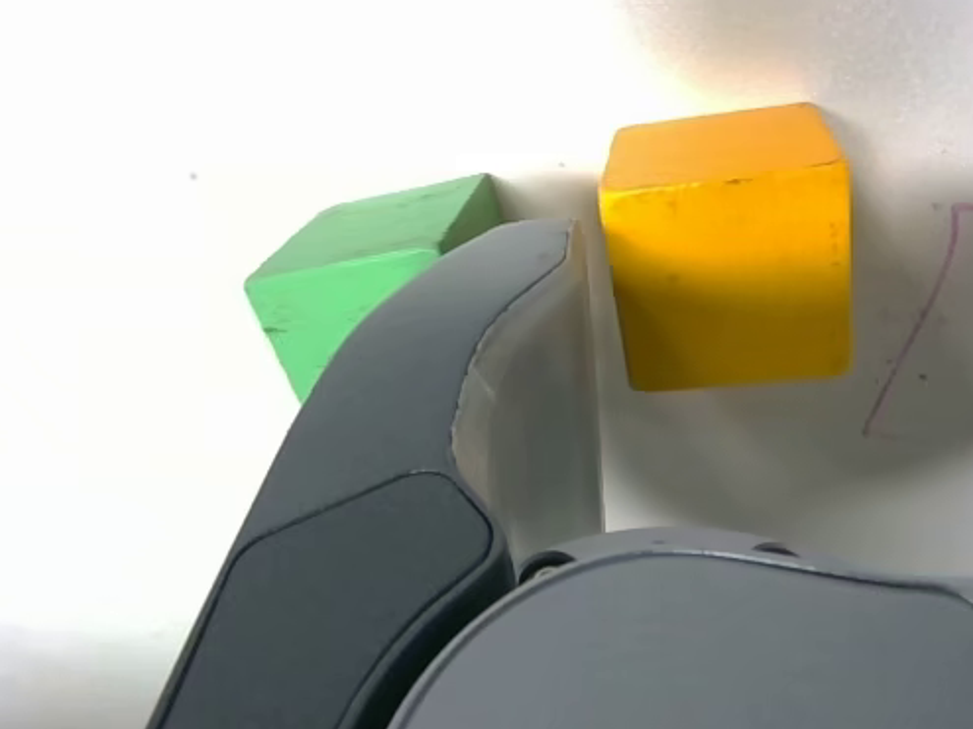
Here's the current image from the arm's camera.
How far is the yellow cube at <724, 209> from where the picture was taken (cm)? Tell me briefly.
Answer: Maybe 12.5 cm.
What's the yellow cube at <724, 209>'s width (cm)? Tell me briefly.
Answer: 4.0 cm wide.
